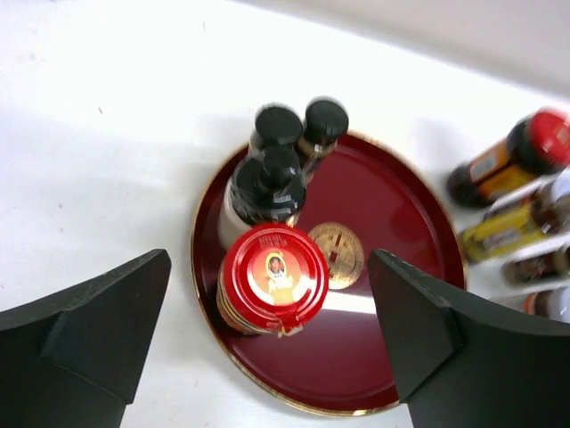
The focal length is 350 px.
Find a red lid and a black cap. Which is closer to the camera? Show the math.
Red lid: pixel (276, 271), depth ≈ 20.9 cm
Black cap: pixel (325, 115), depth ≈ 30.4 cm
Depths: 20.9 < 30.4
Closer to the camera: red lid
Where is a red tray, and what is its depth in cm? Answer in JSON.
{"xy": [329, 369], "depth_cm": 33.0}
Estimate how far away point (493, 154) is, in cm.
39.1
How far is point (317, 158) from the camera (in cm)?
33.7
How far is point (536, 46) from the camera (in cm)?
53.4
